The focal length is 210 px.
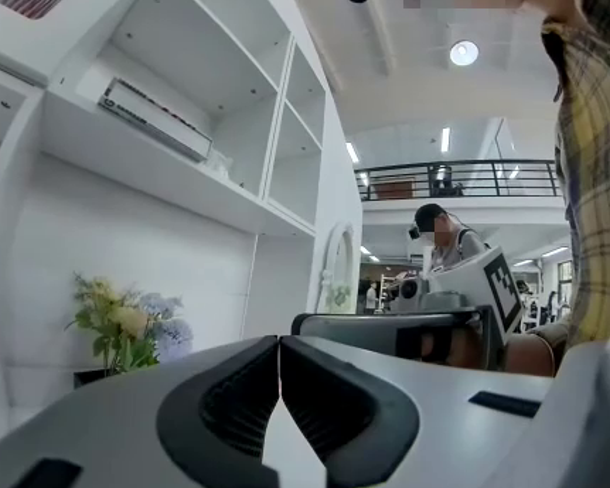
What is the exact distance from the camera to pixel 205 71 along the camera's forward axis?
15.25 inches

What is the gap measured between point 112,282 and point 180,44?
0.551 metres

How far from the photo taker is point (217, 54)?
34.5 cm

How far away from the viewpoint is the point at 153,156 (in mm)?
251

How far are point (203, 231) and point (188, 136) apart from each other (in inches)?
14.23

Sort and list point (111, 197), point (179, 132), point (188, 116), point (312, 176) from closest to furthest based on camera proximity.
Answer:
point (179, 132), point (111, 197), point (188, 116), point (312, 176)

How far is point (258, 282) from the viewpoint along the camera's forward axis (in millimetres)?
748

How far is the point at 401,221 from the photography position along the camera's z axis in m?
3.592

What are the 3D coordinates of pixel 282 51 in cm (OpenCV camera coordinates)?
(-5.1, -58.7, 50.9)

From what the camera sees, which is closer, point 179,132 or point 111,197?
point 179,132

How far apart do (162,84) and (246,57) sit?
24.3 cm

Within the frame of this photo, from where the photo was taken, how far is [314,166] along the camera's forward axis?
2.329ft

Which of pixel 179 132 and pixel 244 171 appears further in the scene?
pixel 244 171

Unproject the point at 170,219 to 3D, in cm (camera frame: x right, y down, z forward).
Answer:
(-34.2, -6.0, 47.7)

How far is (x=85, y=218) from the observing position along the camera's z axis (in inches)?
11.63

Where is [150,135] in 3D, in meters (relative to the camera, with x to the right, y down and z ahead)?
(-0.199, -0.144, 0.216)

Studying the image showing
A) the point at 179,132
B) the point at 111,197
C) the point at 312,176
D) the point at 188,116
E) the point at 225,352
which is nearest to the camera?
the point at 225,352

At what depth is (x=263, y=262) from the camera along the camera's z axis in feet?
2.476

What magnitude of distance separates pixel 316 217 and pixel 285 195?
0.141 meters

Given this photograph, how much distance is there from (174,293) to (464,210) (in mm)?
4053

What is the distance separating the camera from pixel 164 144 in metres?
0.238

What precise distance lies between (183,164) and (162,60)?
0.350 metres

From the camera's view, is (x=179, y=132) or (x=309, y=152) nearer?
(x=179, y=132)
